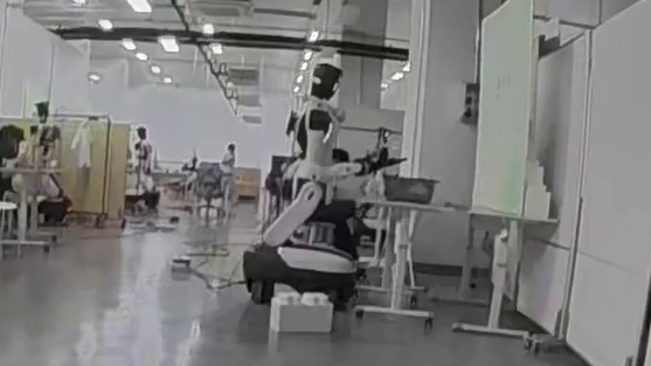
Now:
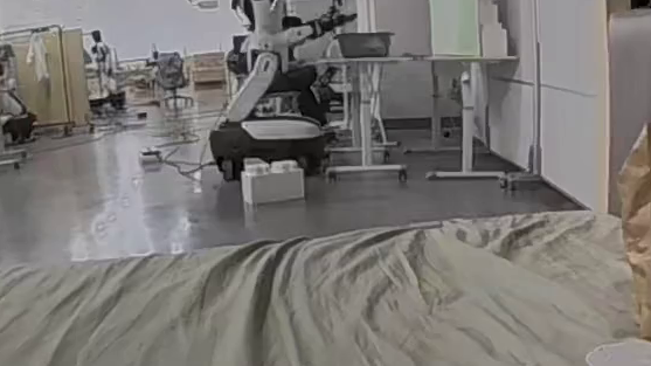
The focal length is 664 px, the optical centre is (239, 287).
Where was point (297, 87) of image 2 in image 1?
[334, 219]
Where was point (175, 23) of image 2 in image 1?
[219, 133]
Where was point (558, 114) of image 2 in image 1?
[591, 282]
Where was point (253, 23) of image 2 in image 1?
[304, 152]
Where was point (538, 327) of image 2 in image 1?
out of view
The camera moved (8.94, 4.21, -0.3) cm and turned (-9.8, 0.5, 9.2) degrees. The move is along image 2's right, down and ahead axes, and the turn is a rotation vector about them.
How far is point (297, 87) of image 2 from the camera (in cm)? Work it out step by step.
Same point in image 1: (334, 219)
Lens distortion: too large to triangulate
Estimated depth ~ 433.1 cm
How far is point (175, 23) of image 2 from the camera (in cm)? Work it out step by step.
Same point in image 1: (219, 133)
Lens distortion: too large to triangulate
Estimated depth ~ 682.1 cm
